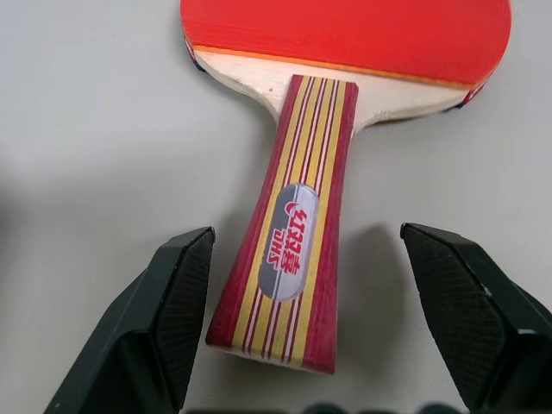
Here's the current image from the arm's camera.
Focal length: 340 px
The point at (387, 133) and the table tennis paddle at pixel (345, 51) are 4.0 cm apart.
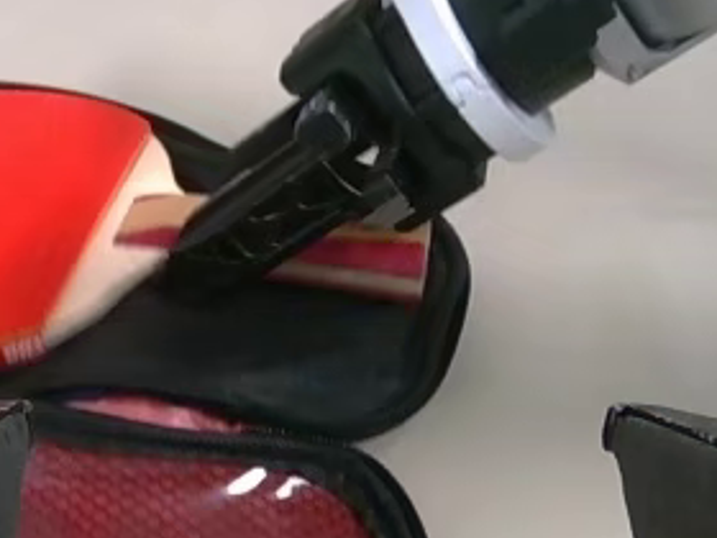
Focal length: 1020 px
The point at (341, 472) and the point at (313, 42) are 11.0 cm apart.
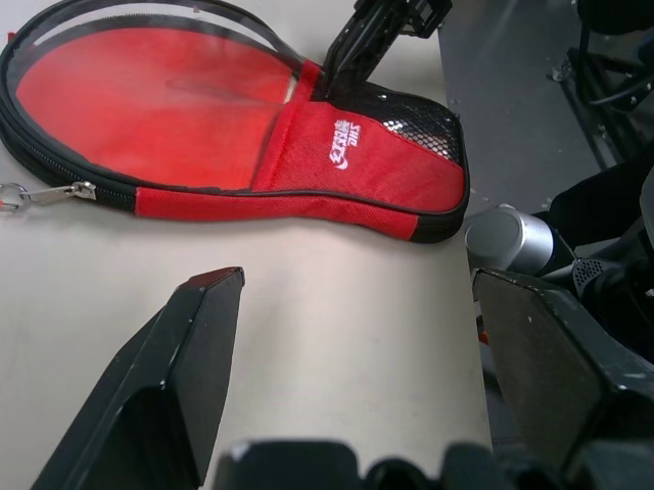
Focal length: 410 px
The point at (272, 193) and the table tennis paddle at pixel (143, 92) are 9.8 cm apart.
